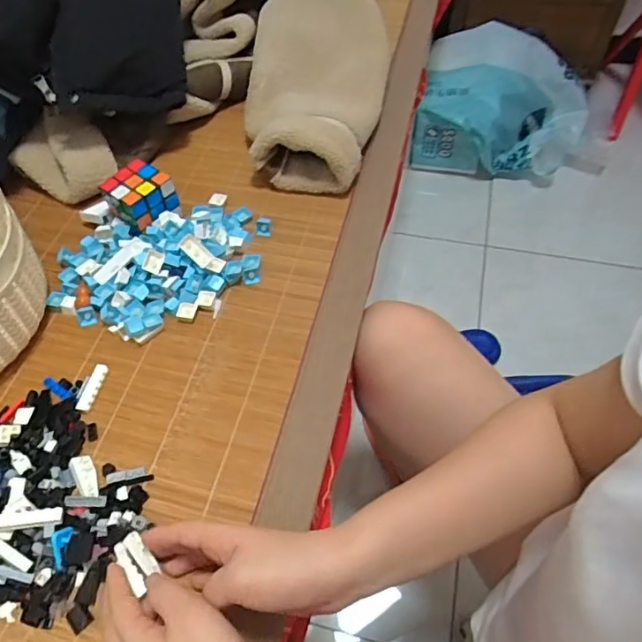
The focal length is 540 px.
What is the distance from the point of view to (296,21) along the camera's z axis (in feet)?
2.413

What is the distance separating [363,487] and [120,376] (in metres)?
0.754

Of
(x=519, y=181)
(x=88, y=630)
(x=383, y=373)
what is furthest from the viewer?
(x=519, y=181)

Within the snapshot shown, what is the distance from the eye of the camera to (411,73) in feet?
3.361

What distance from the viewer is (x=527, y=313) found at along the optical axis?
1132mm

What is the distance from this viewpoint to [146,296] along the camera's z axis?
558 millimetres

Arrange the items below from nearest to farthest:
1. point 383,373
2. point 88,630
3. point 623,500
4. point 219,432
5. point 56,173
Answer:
point 623,500
point 88,630
point 219,432
point 383,373
point 56,173

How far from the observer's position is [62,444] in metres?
0.463

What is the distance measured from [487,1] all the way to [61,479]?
4.543ft

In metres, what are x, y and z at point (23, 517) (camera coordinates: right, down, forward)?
(-0.237, 0.156, 0.423)

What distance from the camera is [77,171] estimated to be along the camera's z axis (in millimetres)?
639

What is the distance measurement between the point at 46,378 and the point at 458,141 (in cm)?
107.8

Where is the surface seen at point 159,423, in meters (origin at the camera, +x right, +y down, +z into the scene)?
(-0.148, 0.094, 0.490)

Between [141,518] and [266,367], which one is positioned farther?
[266,367]

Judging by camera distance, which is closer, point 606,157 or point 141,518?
point 141,518

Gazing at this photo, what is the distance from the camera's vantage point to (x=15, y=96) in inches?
23.69

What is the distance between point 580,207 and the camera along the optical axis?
1324mm

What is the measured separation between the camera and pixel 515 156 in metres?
1.356

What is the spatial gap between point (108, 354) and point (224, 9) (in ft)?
1.742

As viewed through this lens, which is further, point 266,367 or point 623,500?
point 266,367

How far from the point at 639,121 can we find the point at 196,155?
140.5 centimetres

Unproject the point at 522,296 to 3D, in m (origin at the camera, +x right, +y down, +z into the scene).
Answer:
(0.425, -0.053, 1.154)

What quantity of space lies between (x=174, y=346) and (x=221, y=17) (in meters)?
0.509
